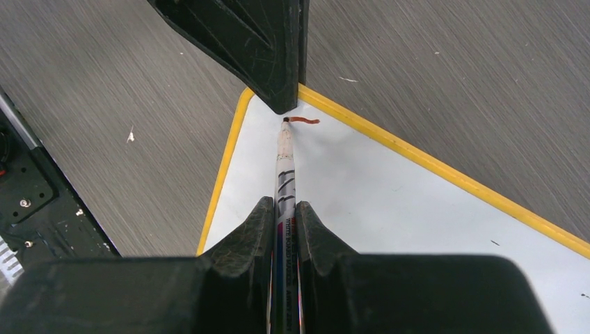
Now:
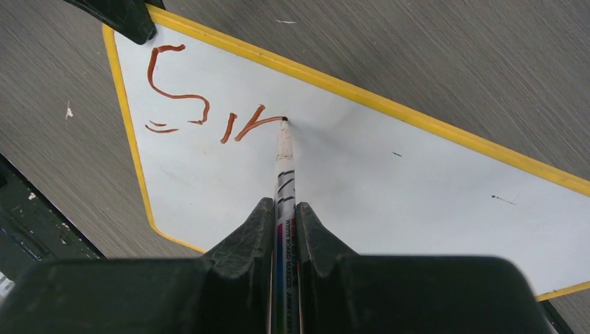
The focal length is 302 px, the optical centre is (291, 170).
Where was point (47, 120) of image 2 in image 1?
[109, 141]
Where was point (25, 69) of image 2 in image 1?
[98, 92]
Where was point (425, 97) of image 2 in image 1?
[471, 165]
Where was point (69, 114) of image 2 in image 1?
[131, 138]
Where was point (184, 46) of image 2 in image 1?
[317, 119]
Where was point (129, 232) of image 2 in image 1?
hidden
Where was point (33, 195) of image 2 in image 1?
[80, 211]
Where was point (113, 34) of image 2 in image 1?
[250, 99]
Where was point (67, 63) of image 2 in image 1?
[137, 91]
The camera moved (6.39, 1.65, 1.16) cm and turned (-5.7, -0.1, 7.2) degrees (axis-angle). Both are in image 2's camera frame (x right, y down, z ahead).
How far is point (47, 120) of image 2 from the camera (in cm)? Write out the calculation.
Same point in image 1: (109, 141)
Lens distortion: small
Corrected for the turn = (109, 141) rotated by (5.7, 0.1, -7.2) degrees = (104, 134)
Disparity in x = 104 - 47 = 57 px
Pixels from centre = 104 - 291 = -187 px
Depth = (focal length * move right - pixels from centre * move ahead) / disparity = (302 * 6.39 - (-187) * 1.16) / 57 = (1929.78 - (-216.92)) / 57 = 2146.7 / 57 = 37.7 cm
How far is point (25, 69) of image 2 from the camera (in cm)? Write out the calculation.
Same point in image 1: (98, 92)
Lens distortion: small
Corrected for the turn = (98, 92) rotated by (5.7, 0.1, -7.2) degrees = (83, 85)
Disparity in x = 83 - 25 = 58 px
Pixels from centre = 83 - 291 = -208 px
Depth = (focal length * move right - pixels from centre * move ahead) / disparity = (302 * 6.39 - (-208) * 1.16) / 58 = (1929.78 - (-241.28)) / 58 = 2171.06 / 58 = 37.4 cm
